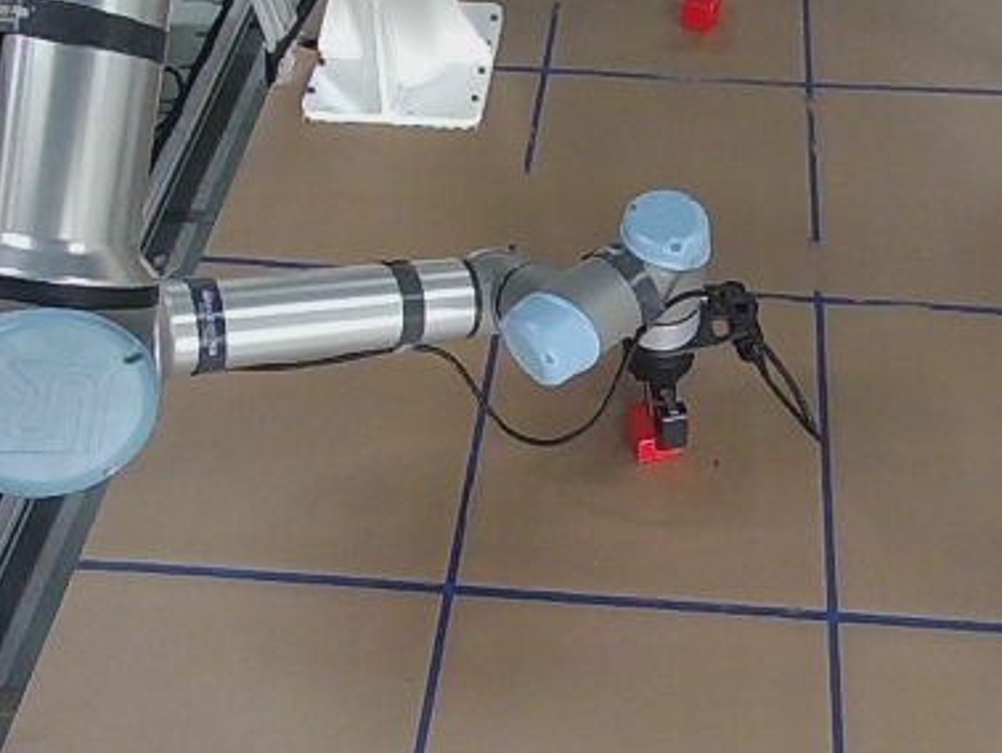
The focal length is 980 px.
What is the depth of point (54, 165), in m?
0.559
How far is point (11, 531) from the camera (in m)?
1.834
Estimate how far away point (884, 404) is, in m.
1.152
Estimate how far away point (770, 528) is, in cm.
106.0
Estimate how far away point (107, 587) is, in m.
1.024
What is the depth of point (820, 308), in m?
1.231
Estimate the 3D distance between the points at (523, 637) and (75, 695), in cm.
44.0
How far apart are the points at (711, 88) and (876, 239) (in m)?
0.355
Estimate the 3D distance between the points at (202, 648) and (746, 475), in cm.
59.2
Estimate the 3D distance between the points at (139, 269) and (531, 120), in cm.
87.2
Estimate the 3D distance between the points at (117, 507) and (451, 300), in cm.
51.3
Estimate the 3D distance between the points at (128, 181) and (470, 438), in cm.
59.0
